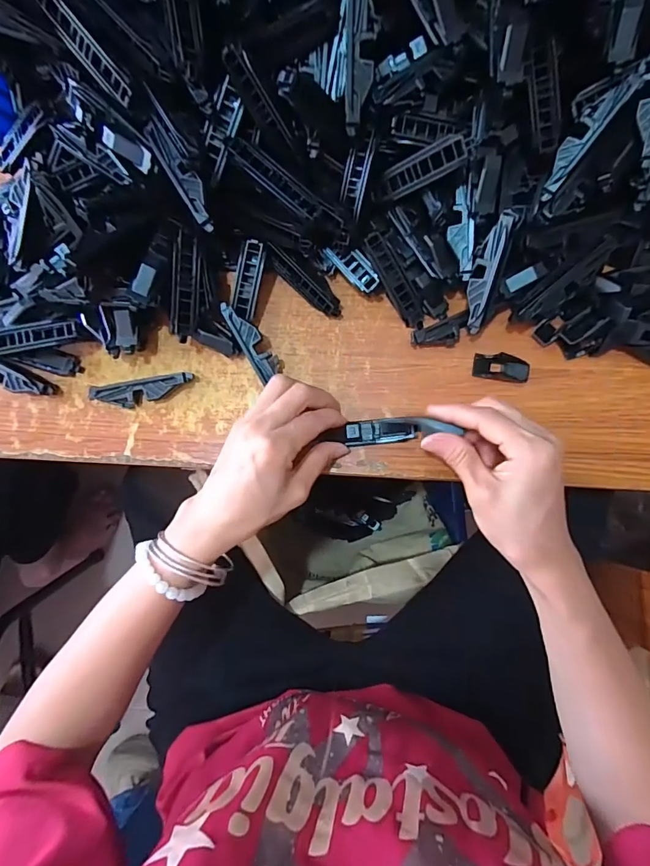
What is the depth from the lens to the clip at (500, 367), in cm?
33.2
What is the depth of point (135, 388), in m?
0.327
